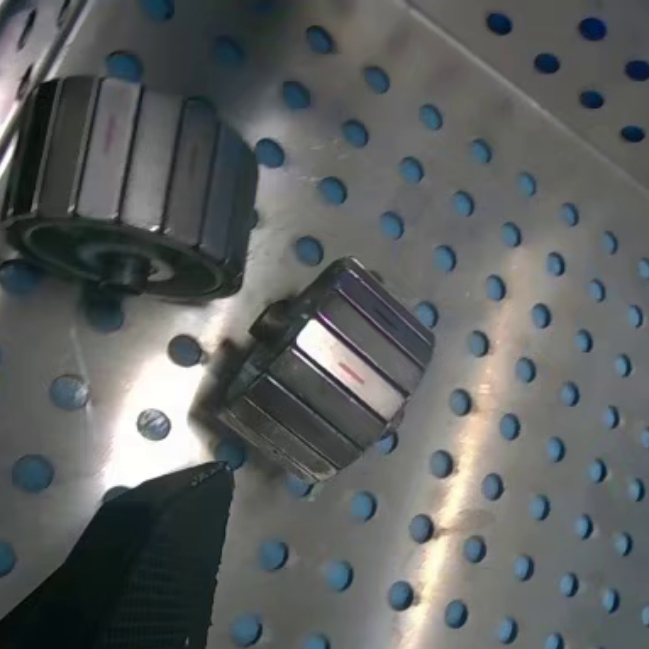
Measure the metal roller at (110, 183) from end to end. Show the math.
Physical span ≈ 3.8 cm
Endpoints: (14, 163), (251, 213)
Apparent span = sqrt((251 - 14)^2 + (213 - 163)^2) = 242 px
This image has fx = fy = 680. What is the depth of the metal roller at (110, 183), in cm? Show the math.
Distance from the camera = focal length * physical span / apparent span = 680 * 3.8 / 242 = 10.7 cm
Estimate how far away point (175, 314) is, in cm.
13.6
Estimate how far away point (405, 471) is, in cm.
16.3
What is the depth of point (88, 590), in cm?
6.7
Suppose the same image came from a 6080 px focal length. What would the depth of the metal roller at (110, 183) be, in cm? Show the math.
Distance from the camera = focal length * physical span / apparent span = 6080 * 3.8 / 242 = 95.5 cm
